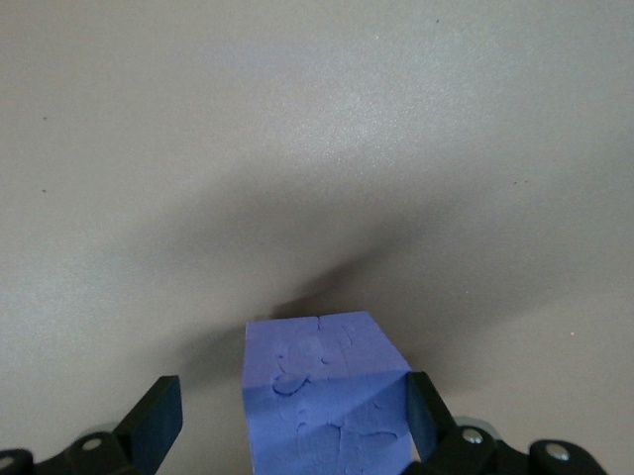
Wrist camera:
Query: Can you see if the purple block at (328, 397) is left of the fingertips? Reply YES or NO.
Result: NO
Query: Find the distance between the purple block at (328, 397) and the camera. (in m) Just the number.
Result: 0.137
